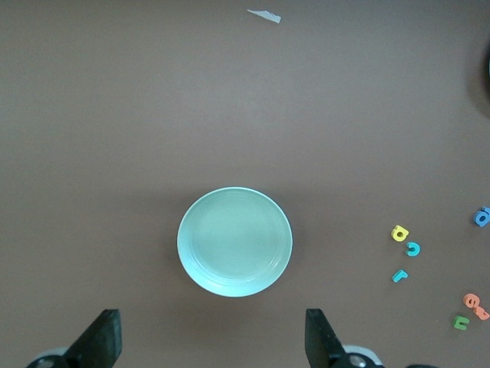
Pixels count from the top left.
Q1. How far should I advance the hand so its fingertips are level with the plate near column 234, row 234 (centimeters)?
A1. 39.2 cm

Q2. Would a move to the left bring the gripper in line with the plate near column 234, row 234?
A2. no

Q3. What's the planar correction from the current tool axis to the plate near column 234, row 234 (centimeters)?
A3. right 1.0 cm, then down 3.9 cm

